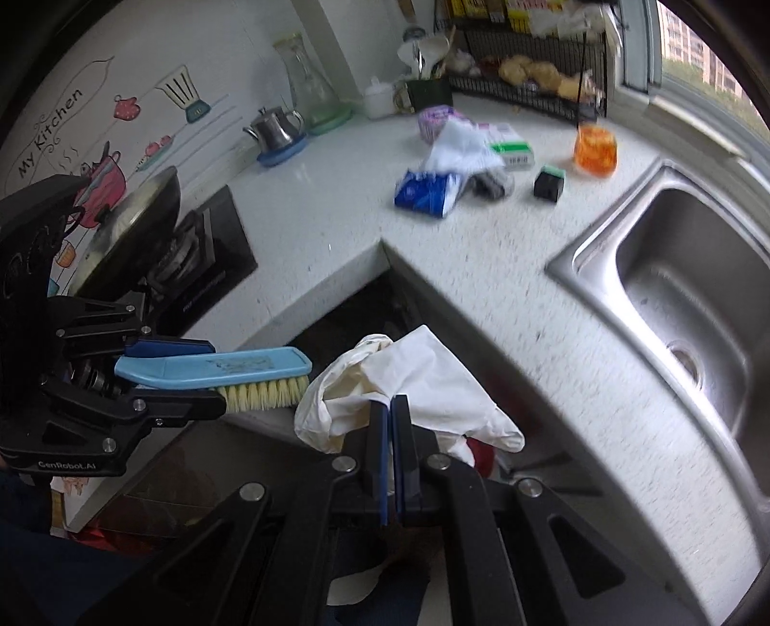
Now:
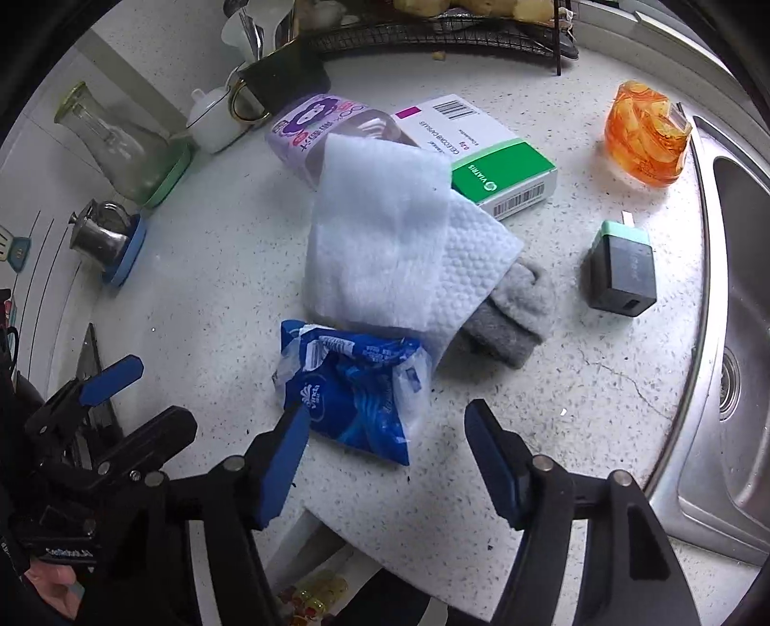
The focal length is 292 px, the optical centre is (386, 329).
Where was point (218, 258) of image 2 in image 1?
[370, 160]
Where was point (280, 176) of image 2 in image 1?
[416, 138]
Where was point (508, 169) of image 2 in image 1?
[513, 149]
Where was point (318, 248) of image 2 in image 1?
[431, 152]
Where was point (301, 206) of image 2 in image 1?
[423, 150]
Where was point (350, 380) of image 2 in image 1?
[430, 183]
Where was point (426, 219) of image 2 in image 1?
[473, 150]
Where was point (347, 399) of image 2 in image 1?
[426, 189]
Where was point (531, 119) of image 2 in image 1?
[543, 144]
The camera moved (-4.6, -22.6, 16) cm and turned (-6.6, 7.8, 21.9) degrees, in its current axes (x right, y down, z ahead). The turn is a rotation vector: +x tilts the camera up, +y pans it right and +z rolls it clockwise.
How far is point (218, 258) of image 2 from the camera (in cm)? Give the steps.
In image 1: (370, 160)
Lens distortion: too large to triangulate
Depth ≈ 22.4 cm
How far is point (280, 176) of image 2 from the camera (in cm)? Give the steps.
In image 1: (416, 138)
Lens distortion: too large to triangulate
Depth ≈ 22.8 cm
